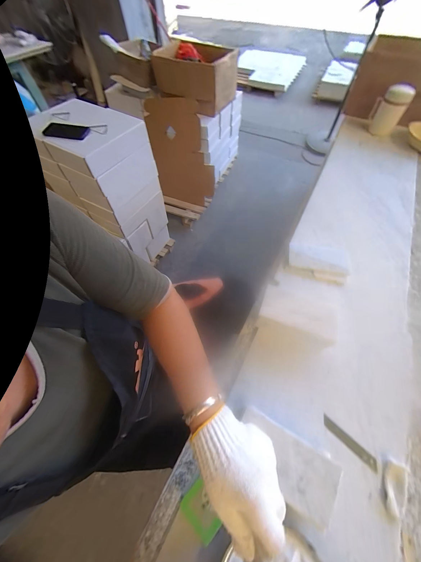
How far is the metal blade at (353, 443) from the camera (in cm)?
38.6
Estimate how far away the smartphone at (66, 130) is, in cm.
77.6
